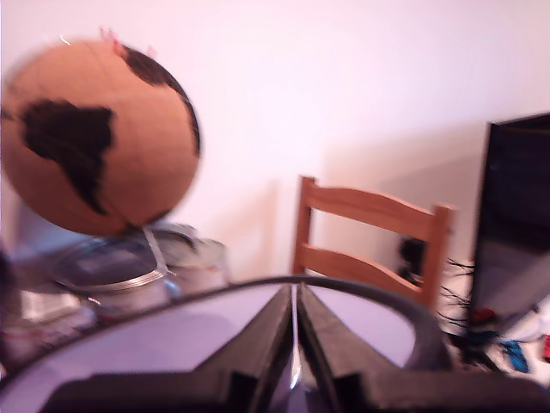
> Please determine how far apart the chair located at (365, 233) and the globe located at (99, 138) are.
Looks like 81.6 cm.
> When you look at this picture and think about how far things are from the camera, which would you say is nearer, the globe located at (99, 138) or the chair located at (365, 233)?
The globe is nearer.
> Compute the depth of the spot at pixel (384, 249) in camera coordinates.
I'd estimate 116.7 cm.
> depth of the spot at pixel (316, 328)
The depth is 9.7 cm.
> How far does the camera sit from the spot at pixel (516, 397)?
I'd say 5.1 cm.
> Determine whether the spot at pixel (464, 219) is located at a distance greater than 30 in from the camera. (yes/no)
Yes.
